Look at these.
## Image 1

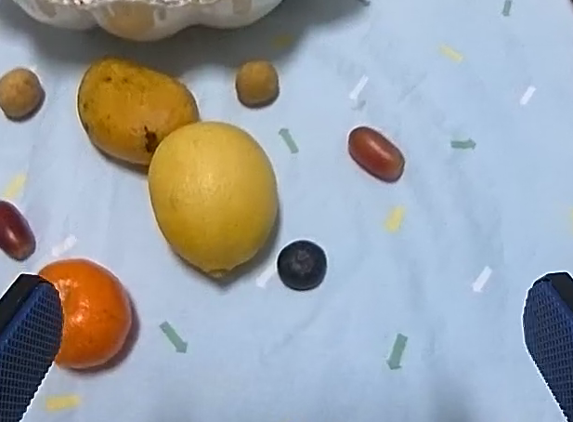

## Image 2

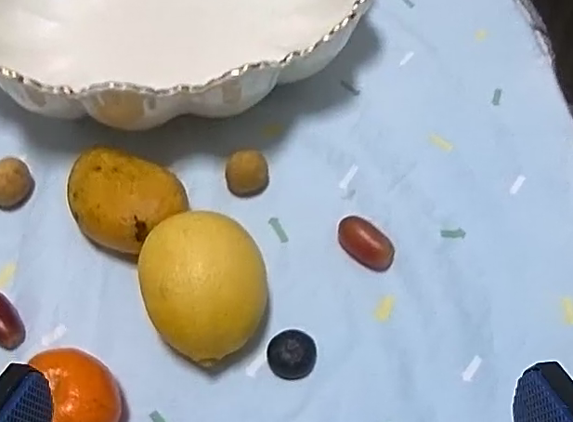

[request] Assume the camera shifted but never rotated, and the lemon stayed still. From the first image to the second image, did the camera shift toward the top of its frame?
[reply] Yes
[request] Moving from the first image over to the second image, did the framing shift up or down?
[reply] Up
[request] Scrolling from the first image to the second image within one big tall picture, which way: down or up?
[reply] Up
